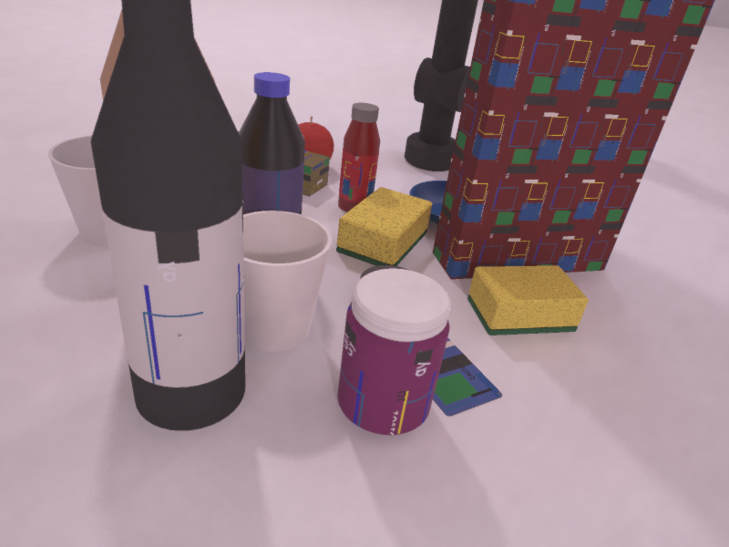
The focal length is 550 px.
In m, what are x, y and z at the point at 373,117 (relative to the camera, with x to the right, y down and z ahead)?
(0.010, -0.172, 0.601)

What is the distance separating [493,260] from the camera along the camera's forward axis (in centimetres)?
55.3

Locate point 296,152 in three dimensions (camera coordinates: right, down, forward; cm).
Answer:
(-5.9, -10.5, 47.6)

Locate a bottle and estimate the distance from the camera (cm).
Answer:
(359,156), 61.5 cm

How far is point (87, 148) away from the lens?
0.55 meters

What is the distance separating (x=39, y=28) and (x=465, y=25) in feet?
3.60

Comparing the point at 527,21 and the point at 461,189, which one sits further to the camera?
the point at 461,189

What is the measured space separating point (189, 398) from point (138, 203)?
137 millimetres

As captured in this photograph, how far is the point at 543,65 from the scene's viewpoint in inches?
17.71

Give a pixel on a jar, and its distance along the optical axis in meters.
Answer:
(393, 350), 0.330 meters

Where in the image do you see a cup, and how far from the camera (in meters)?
[282,285], 0.390 meters

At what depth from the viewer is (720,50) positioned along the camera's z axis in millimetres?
2275

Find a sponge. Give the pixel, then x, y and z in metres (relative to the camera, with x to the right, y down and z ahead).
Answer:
[384, 227], at (0.020, -0.046, 0.547)

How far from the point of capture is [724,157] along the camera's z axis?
101.0 centimetres

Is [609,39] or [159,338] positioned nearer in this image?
[159,338]

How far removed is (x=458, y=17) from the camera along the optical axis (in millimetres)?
699

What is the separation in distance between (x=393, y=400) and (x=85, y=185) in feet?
1.12

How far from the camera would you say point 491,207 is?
51.6 cm

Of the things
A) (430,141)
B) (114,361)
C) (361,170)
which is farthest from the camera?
(430,141)

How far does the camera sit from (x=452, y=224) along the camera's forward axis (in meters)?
0.54

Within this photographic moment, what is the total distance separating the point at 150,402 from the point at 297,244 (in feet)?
0.55
